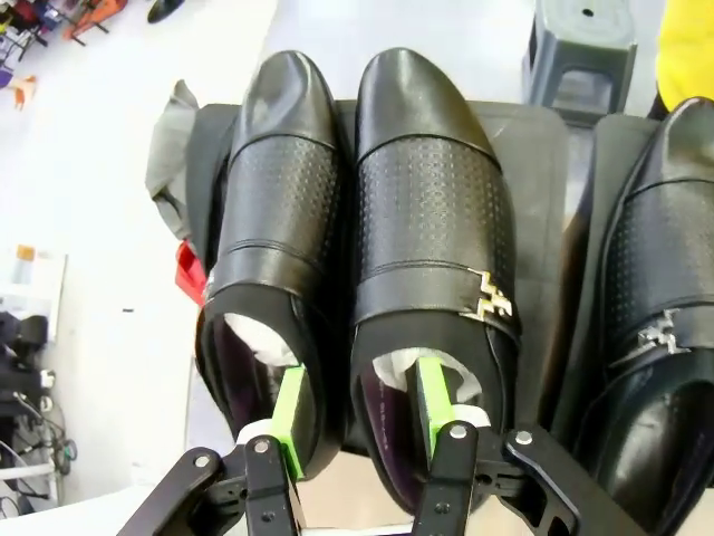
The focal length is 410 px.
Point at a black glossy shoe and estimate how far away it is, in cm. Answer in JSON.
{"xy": [437, 239], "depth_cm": 17.2}
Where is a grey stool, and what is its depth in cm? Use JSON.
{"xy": [581, 47], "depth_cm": 79.2}
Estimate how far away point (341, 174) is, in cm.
22.9
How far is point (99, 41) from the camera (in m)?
2.46
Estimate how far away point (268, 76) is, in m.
0.24
